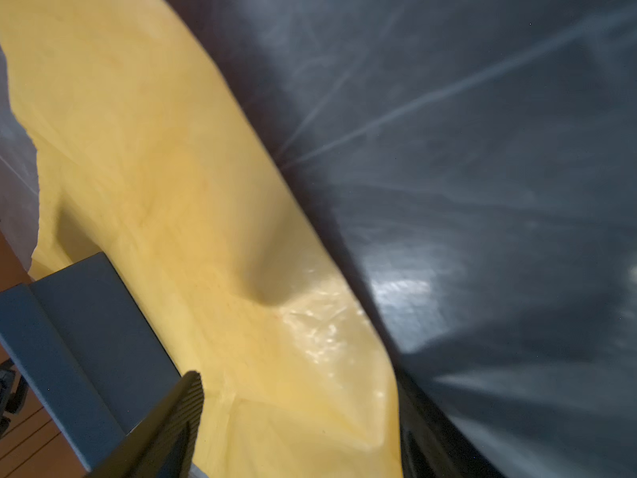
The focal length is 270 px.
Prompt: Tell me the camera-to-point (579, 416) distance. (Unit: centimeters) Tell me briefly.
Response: That's 7.4 cm.

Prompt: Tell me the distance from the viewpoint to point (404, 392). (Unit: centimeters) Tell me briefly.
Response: 8.6 cm, roughly.

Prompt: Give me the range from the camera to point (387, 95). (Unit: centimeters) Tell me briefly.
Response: 6.5 cm or so.

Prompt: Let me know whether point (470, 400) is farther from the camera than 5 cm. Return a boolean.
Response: True

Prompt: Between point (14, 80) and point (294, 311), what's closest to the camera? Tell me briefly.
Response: Pretty sure it's point (294, 311).

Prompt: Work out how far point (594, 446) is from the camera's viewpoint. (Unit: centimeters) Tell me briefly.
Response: The depth is 7.6 cm.

